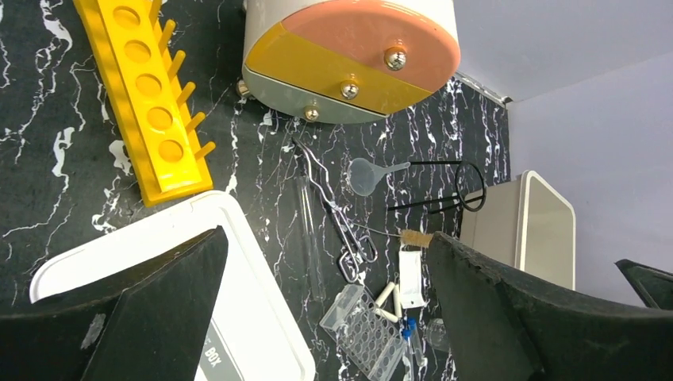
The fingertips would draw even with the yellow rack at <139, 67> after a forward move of 20.3 centimetres.
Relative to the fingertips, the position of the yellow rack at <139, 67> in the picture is higher.
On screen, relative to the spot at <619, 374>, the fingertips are higher.
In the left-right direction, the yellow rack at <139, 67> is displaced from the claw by 17.1 centimetres to the left.
